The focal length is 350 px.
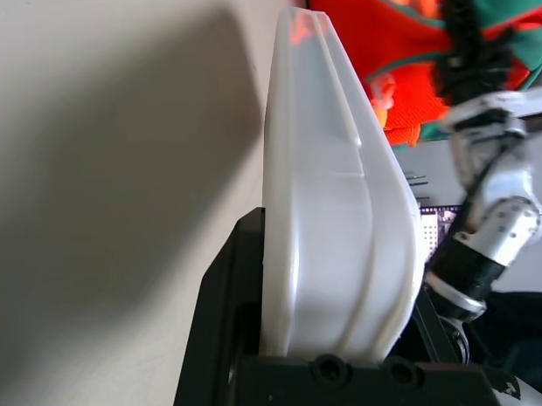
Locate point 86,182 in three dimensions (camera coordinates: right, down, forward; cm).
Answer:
(-6.5, -0.7, 12.2)

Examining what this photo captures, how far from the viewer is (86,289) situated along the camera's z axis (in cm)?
11.9

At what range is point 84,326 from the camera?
0.387 feet

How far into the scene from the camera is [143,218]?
147mm

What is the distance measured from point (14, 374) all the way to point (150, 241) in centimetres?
6.5

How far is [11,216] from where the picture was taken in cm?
9.8

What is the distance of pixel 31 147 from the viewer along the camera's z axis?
0.338 feet

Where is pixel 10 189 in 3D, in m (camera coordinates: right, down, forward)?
(-0.074, -0.004, 0.098)

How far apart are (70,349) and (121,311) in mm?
23

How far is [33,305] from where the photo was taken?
4.06 inches

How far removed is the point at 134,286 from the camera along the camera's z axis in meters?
0.140

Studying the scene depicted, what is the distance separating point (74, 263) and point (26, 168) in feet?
0.112

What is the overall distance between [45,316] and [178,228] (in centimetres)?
7.1

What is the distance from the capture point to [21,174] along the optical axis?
101 millimetres

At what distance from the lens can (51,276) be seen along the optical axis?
10.8 cm

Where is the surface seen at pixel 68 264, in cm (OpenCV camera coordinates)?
(-6.7, 2.0, 11.4)
